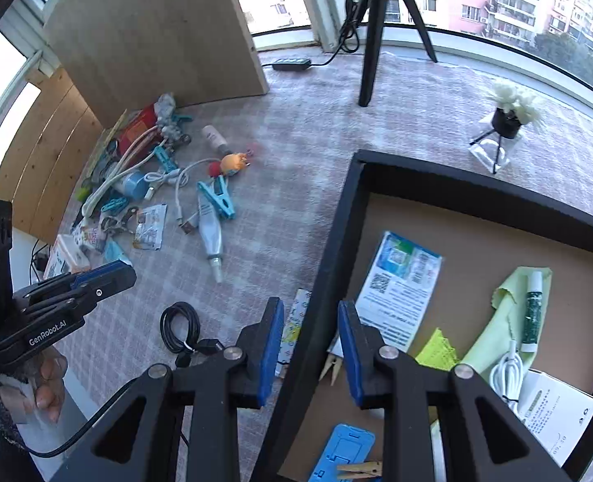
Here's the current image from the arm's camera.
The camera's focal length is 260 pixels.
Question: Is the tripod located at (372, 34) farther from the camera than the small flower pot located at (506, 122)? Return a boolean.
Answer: True

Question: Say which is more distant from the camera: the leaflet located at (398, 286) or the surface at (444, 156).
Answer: The surface at (444, 156)

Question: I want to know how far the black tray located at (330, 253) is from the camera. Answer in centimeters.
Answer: ~17.6 centimeters

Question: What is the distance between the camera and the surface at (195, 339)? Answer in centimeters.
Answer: ~23.0 centimeters

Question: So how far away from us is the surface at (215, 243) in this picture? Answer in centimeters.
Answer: ~24.9 centimeters

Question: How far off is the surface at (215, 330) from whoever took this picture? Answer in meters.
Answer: ~0.234 meters

